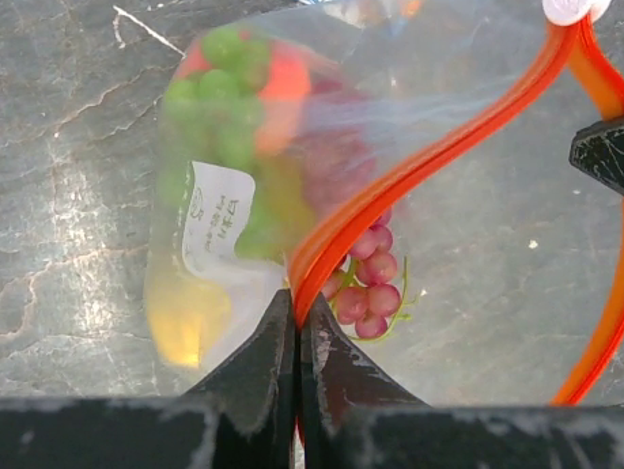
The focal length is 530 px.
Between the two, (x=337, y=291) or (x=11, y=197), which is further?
(x=11, y=197)

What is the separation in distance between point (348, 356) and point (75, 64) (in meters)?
0.301

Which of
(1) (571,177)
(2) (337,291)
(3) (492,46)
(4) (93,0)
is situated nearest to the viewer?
(2) (337,291)

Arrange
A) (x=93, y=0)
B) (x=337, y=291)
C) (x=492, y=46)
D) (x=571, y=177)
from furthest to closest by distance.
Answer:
(x=571, y=177) → (x=492, y=46) → (x=93, y=0) → (x=337, y=291)

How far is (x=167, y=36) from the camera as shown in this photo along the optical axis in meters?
0.333

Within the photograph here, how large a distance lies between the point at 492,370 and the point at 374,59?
0.840 ft

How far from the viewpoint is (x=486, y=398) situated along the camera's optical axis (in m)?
0.423

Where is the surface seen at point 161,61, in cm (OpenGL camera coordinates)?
(-9.6, 11.0, -33.4)

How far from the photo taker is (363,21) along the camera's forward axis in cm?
35.8

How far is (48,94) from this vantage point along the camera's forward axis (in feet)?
1.054

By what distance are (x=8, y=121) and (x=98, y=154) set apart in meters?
0.055

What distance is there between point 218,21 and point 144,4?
1.81 inches

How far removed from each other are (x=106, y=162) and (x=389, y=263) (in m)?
0.188

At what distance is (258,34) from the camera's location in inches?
13.32

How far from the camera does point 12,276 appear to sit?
0.330 metres

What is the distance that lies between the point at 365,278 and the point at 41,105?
0.222m

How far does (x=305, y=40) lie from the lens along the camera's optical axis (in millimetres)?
347

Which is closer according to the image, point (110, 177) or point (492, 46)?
point (110, 177)

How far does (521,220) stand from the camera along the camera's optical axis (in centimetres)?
41.0

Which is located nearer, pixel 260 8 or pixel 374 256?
pixel 374 256

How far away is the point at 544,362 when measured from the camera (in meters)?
0.432

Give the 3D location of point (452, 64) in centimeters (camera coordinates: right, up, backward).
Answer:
(9.9, 12.1, -37.6)

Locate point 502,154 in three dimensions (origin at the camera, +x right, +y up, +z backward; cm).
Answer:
(14.3, 6.0, -39.9)
